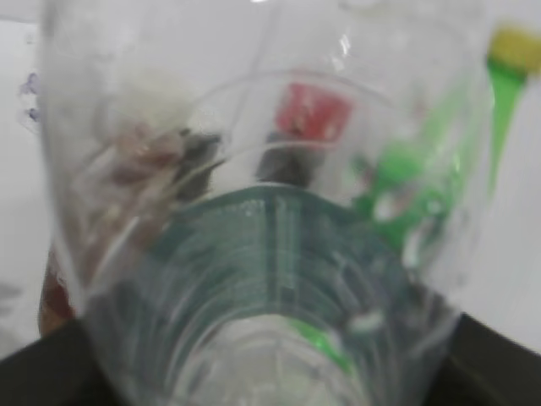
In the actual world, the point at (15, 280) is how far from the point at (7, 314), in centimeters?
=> 2.3 cm
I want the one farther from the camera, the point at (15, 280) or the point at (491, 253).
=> the point at (491, 253)
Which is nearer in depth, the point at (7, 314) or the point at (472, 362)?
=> the point at (472, 362)
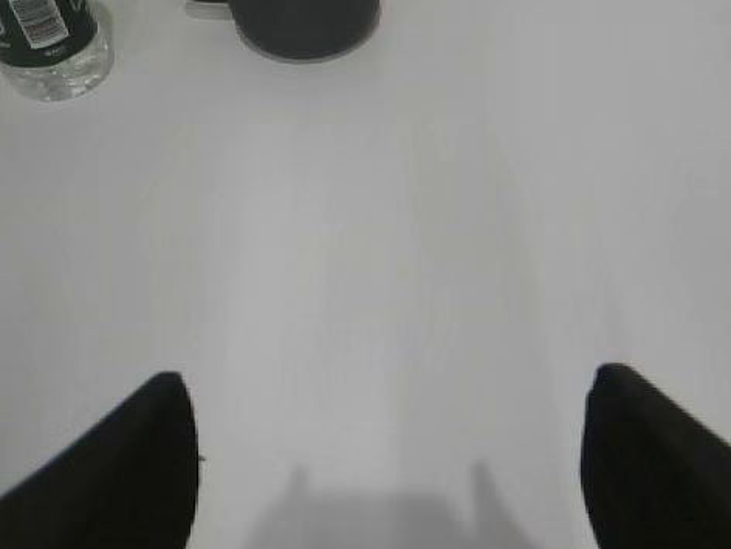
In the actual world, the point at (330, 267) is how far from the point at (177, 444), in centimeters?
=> 23.7 cm
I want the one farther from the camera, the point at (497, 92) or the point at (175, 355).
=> the point at (497, 92)
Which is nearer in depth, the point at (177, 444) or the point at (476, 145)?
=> the point at (177, 444)
